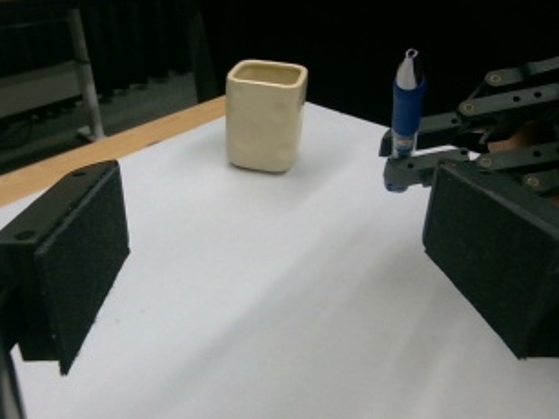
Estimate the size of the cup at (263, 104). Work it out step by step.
Physical size ≈ 12.8 cm
Edges: (256, 168), (269, 60)
Apparent size = √((269 - 256)² + (168 - 60)²) = 109 px
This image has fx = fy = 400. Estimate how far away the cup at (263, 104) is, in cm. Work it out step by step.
Distance from the camera = focal length · physical size / apparent size = 400 · 12.8 / 109 = 47.0 cm
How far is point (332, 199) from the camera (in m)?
0.424
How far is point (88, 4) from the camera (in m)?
1.140
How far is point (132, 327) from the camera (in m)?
0.283
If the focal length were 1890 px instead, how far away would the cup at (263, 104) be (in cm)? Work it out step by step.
Distance from the camera = focal length · physical size / apparent size = 1890 · 12.8 / 109 = 221.9 cm
